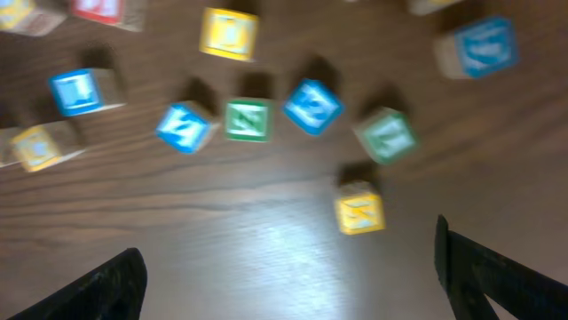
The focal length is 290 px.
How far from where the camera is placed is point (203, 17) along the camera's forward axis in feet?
0.731

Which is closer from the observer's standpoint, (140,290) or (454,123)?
(140,290)

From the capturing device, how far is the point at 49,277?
29.8cm

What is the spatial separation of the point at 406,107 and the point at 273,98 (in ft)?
0.350

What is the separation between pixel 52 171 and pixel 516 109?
40.4 cm

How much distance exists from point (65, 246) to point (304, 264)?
0.240 meters

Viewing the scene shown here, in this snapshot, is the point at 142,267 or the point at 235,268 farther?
the point at 235,268

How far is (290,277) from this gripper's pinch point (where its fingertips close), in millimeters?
202

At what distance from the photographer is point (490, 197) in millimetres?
246

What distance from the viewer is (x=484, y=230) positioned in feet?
0.834

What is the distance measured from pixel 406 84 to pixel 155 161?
22.2 centimetres

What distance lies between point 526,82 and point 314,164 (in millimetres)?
176

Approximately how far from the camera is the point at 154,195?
0.870 ft

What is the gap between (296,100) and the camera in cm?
20.5

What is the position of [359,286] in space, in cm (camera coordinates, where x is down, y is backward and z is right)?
(12.3, -27.7, 7.6)

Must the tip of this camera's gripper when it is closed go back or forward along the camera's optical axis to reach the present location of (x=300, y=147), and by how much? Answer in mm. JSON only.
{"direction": "forward", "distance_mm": 150}

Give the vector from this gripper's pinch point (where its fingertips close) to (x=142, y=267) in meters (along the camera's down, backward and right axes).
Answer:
(0.001, 0.001, -0.045)

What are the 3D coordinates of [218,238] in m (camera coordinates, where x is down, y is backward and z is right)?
(0.076, -0.273, -0.059)

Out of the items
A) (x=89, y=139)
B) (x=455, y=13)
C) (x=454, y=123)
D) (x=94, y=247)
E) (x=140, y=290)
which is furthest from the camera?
(x=94, y=247)

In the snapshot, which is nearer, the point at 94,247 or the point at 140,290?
the point at 140,290

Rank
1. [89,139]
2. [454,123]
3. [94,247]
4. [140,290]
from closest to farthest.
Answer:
[140,290] → [454,123] → [89,139] → [94,247]

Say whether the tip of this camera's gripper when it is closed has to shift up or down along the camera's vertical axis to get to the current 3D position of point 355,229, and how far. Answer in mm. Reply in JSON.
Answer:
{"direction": "down", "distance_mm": 22}

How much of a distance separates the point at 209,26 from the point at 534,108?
0.256m

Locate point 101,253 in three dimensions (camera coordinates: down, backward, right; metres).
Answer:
(0.095, -0.286, -0.180)

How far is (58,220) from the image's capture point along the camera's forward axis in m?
0.279

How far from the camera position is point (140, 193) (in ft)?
0.871

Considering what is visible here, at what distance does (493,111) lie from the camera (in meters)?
0.228
